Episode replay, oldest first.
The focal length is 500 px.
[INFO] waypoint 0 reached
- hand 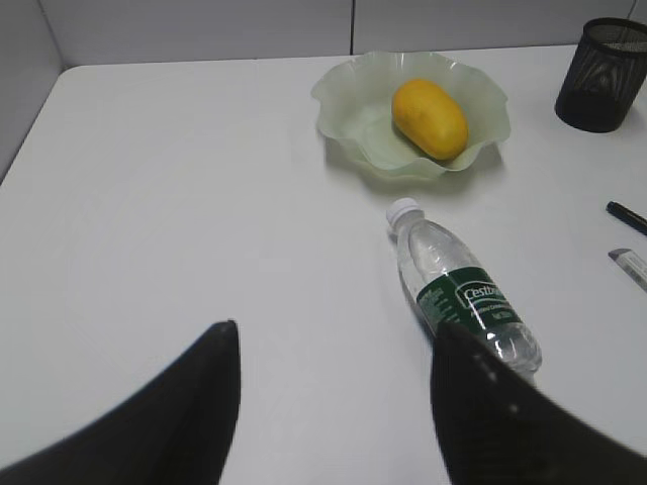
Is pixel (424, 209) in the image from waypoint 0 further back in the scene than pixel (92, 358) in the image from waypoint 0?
yes
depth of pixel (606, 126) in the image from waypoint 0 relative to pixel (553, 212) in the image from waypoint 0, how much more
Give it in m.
By about 0.081 m.
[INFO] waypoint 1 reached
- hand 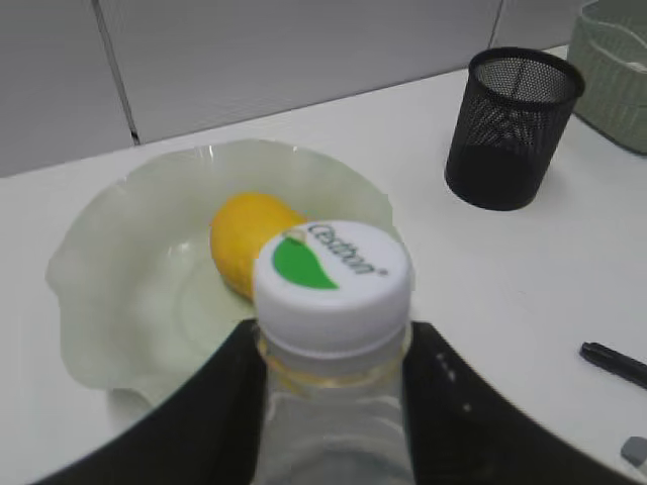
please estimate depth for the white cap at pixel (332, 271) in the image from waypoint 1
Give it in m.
About 0.091 m from the camera.
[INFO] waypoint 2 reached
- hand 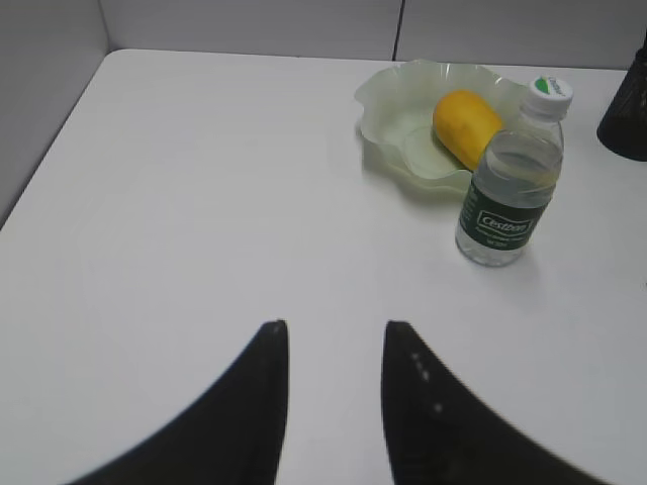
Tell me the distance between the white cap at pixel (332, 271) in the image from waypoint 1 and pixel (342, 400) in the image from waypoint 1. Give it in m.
Roughly 0.026 m in a straight line.
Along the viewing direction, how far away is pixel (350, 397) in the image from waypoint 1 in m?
0.096 m.
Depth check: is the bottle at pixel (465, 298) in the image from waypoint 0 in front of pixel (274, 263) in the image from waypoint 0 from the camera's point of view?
yes
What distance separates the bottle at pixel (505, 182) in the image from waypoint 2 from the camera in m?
Estimated at 0.388 m.
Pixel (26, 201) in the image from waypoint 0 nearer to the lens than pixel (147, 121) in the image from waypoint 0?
yes
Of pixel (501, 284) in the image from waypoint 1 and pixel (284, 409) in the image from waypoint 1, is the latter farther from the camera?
no
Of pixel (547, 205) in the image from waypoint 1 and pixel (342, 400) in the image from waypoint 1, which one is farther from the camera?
Pixel (547, 205) in the image from waypoint 1, I'd say.
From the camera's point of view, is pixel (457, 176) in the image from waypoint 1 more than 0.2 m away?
yes
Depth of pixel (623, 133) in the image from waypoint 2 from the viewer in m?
Roughly 0.560 m.
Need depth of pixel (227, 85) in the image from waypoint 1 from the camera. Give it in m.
I'd estimate 0.447 m.
